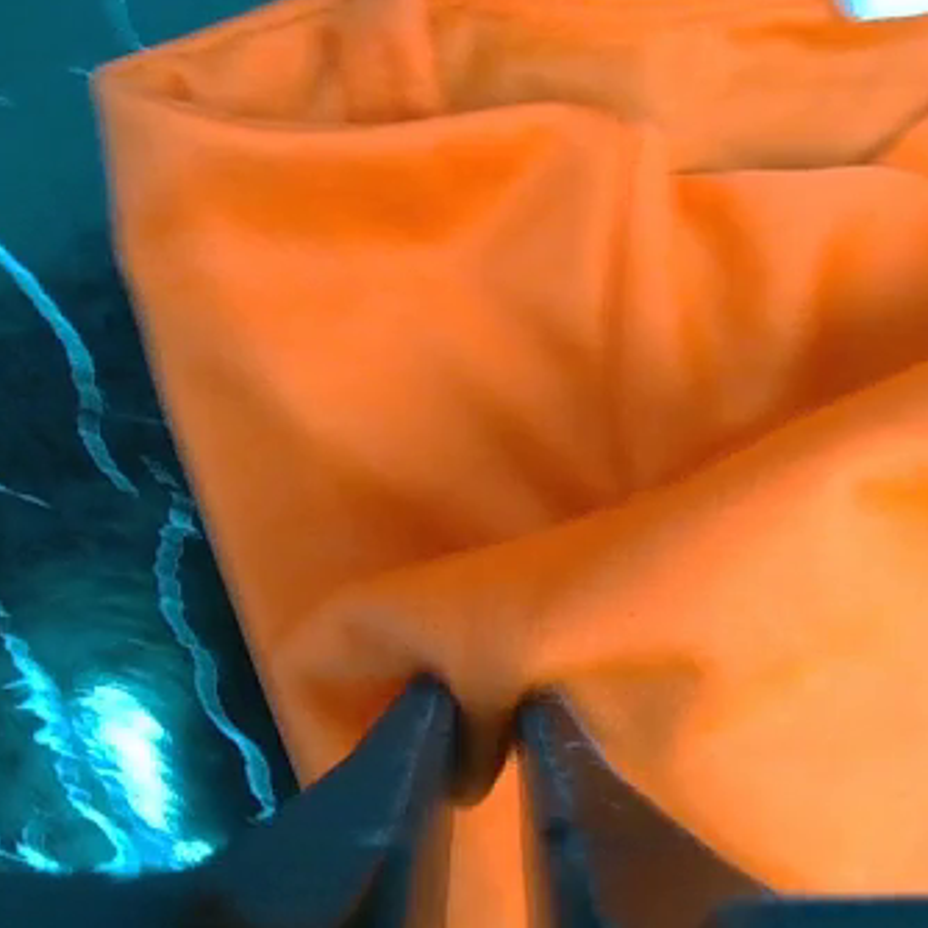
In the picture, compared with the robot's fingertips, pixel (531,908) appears lower.
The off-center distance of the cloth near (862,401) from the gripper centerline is 5.6 centimeters right.
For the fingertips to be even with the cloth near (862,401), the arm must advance 4.3 centimeters.
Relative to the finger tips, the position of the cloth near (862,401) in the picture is higher.
